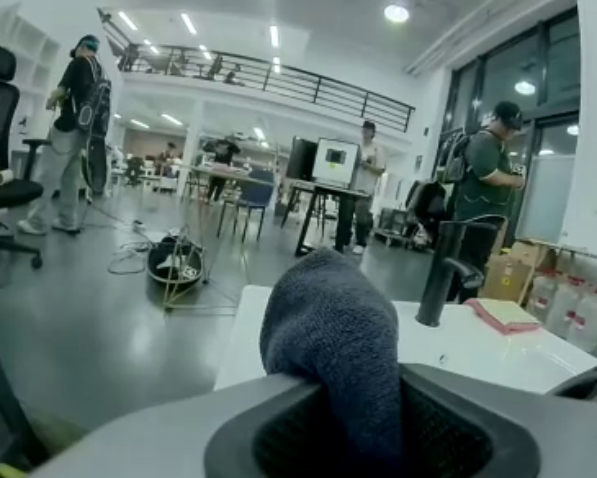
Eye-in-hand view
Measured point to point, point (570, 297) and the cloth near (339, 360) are 248cm apart.
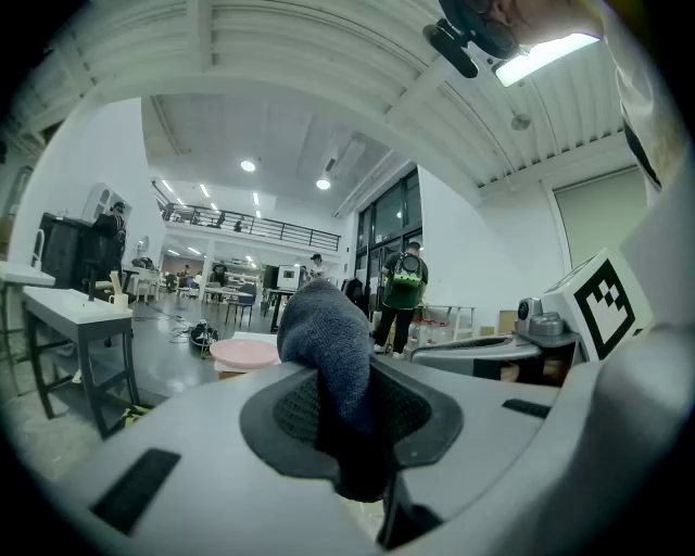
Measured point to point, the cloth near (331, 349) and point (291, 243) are 634cm apart.
